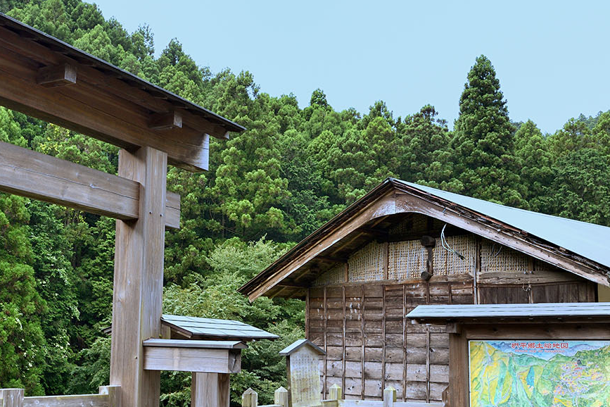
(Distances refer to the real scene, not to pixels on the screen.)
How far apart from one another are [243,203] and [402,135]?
1216 cm

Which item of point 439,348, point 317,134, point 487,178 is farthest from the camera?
point 317,134

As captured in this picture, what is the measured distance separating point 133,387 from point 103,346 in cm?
1702

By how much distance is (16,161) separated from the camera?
6177mm

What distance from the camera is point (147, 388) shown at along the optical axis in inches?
289

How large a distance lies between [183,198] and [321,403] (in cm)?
2028

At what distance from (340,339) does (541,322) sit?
5.08 metres

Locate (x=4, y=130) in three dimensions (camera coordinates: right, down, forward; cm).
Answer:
(-971, -236, 2549)

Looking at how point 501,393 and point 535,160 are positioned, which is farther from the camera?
point 535,160

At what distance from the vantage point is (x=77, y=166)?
22.7 feet

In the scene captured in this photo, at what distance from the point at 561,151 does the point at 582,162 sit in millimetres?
4129

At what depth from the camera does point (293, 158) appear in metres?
38.2

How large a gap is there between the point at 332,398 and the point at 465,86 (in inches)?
1158

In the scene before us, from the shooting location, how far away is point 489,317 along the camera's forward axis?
426 inches

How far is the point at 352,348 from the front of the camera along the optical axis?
48.9 ft

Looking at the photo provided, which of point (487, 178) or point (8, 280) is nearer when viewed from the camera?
point (8, 280)

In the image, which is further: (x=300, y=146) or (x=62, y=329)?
(x=300, y=146)

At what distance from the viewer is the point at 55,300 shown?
2626cm

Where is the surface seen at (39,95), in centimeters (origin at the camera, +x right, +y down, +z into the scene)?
(-216, -88, 644)

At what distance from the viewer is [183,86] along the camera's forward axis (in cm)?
3626

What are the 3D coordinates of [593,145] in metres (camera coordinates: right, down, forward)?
(15.21, -3.06, 44.02)

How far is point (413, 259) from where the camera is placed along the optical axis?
14.5 m

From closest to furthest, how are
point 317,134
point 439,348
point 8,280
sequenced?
point 439,348 < point 8,280 < point 317,134
